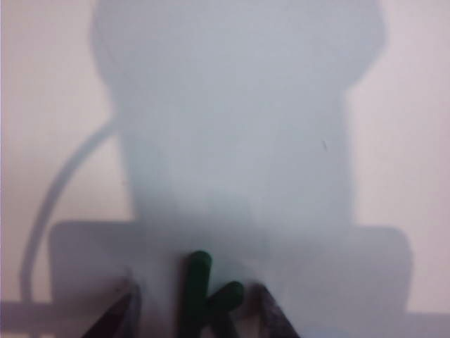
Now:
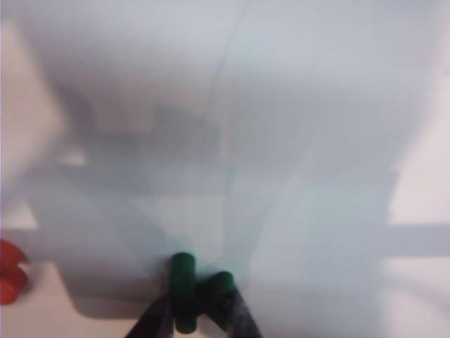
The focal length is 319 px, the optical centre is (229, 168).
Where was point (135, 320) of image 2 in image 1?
on the gripper
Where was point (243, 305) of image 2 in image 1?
on the gripper
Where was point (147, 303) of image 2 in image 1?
on the gripper
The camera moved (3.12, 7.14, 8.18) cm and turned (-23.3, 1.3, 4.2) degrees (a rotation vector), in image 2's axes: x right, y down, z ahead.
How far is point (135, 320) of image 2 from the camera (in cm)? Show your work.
Same point in image 1: it moves with the camera, so can't triangulate
Depth by eye ≈ 10.4 cm
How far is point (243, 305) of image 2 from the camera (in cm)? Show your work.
Same point in image 1: it moves with the camera, so can't triangulate
Depth by eye ≈ 8.5 cm
